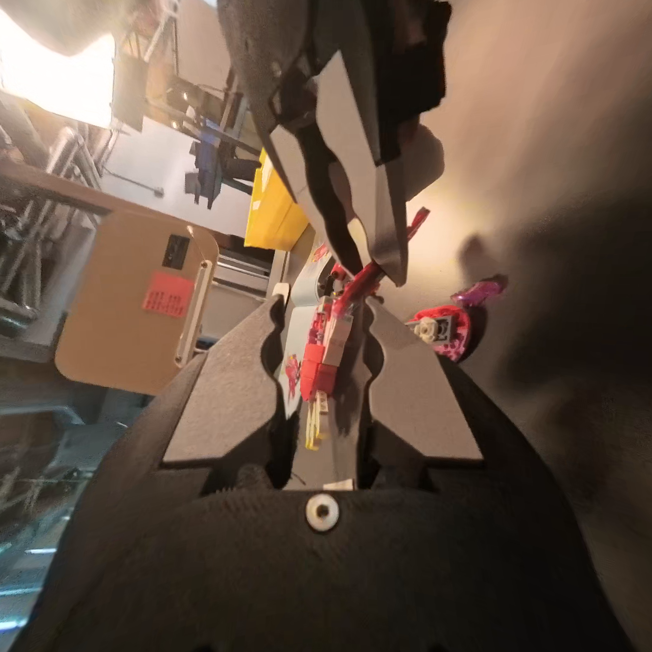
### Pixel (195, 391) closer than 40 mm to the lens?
No.

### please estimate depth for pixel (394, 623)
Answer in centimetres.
3.9 cm.

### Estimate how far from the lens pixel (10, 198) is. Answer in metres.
2.605 m.

